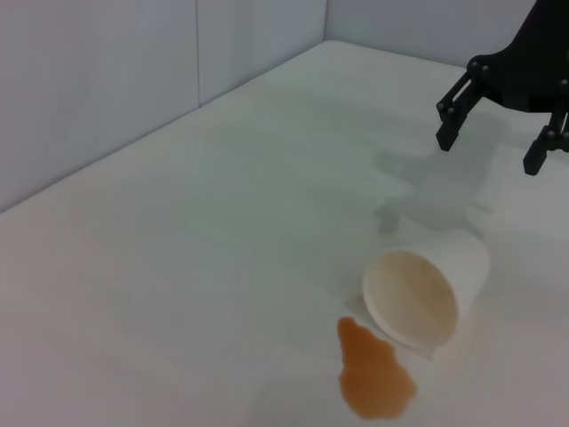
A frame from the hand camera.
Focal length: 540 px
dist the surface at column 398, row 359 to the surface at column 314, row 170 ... 10 inches
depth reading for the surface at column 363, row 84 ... 31 inches
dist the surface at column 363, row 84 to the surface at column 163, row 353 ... 22 inches
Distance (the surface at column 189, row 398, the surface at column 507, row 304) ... 10 inches
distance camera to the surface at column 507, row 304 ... 17 inches
